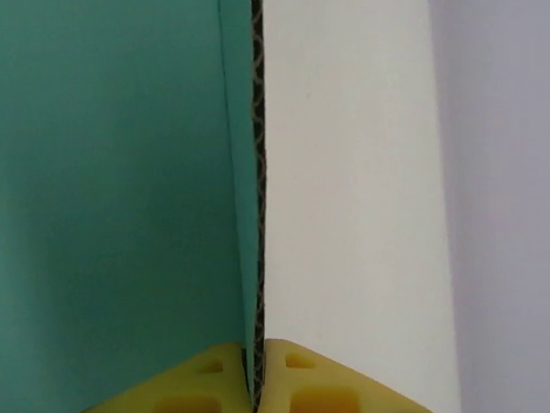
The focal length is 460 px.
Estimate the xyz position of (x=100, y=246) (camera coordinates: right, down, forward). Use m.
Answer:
(-0.039, 0.009, 0.101)

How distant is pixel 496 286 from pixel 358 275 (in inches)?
8.09

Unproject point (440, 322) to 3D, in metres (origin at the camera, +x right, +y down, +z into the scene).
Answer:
(0.165, 0.115, 0.470)

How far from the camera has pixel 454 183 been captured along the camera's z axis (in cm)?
46.5

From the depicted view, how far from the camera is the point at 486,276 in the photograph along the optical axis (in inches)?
18.46

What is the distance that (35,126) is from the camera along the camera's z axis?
0.09 m

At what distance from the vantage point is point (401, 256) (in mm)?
393

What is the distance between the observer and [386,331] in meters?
0.38

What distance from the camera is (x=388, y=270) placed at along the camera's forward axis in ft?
1.23

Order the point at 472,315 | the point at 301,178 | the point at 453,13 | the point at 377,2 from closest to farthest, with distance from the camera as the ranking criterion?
the point at 301,178
the point at 377,2
the point at 453,13
the point at 472,315

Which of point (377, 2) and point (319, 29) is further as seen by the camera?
point (377, 2)

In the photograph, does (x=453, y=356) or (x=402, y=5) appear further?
(x=453, y=356)

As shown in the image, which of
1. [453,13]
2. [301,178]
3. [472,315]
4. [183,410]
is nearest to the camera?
[183,410]

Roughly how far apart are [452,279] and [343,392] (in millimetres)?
455

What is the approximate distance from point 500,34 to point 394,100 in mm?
124

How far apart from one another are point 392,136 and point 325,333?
6.47 inches

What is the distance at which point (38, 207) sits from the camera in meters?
0.10

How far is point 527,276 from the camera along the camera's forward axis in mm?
442

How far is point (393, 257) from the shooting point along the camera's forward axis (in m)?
0.38

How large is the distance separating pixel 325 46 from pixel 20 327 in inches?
9.81

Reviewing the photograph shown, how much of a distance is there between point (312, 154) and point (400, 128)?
0.418ft

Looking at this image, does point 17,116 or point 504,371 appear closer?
point 17,116

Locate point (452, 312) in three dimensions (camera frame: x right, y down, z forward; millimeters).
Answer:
(186, 112, 496)
